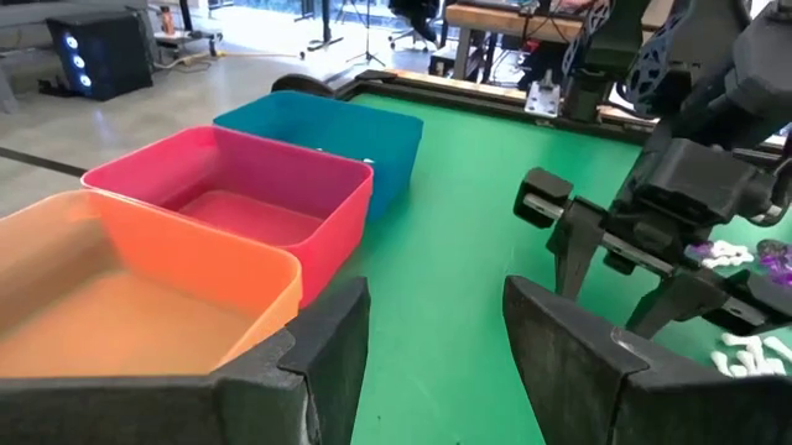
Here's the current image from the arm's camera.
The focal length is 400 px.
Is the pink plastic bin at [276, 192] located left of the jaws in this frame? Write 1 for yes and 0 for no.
1
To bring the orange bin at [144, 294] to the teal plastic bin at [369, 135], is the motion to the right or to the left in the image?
right
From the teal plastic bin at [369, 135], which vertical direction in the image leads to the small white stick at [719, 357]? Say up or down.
down
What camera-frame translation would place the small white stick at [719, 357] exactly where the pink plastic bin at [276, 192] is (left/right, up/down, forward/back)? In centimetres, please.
left 34.3 centimeters; up 12.6 centimeters; forward 9.5 centimeters
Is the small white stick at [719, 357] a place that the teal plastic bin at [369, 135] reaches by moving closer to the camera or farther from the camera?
closer
